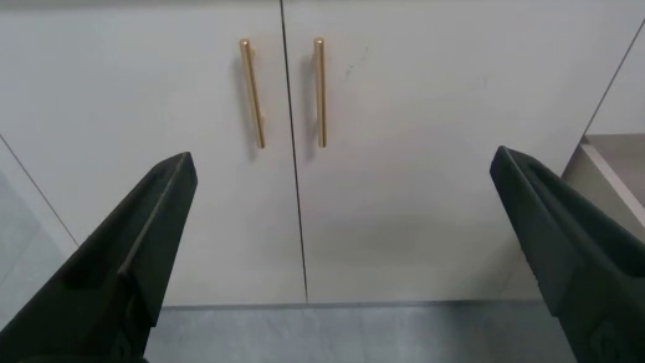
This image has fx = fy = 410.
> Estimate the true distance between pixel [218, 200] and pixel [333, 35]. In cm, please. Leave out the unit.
31.6
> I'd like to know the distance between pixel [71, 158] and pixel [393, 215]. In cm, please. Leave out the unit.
47.9
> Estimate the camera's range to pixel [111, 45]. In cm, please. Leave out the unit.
43.8
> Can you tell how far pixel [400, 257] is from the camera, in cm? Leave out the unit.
72.7
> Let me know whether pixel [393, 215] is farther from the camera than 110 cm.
No
